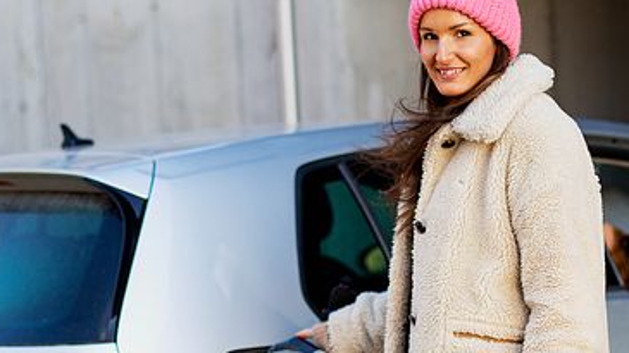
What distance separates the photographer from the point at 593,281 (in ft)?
9.82

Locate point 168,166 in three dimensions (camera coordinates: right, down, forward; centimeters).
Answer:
(-35, -2, 378)

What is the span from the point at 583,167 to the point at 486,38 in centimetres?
32

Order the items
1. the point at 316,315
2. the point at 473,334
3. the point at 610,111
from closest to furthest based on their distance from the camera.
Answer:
the point at 473,334 < the point at 316,315 < the point at 610,111

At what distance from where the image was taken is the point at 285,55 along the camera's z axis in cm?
863

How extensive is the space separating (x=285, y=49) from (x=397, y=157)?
5.39 meters

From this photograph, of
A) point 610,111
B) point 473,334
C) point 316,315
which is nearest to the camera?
point 473,334

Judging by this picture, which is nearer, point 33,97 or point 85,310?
point 85,310

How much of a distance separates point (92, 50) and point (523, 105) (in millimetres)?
7730

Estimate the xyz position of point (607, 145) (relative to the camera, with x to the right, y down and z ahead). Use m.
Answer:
(0.80, -0.09, 4.36)

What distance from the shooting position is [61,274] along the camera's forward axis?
143 inches

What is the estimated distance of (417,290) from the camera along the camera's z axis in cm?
314

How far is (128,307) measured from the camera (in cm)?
348

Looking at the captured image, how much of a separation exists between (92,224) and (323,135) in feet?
2.43

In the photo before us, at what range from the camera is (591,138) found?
430cm

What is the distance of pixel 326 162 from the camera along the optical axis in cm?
405

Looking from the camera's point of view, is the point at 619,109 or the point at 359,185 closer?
the point at 359,185

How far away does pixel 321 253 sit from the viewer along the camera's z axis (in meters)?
3.92

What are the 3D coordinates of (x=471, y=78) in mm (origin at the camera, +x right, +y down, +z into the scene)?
(312, -195, 3161)

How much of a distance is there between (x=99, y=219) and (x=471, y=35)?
1041 mm

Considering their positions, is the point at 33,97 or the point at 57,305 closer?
the point at 57,305

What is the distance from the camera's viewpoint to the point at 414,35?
10.6ft

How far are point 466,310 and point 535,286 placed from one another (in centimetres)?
16
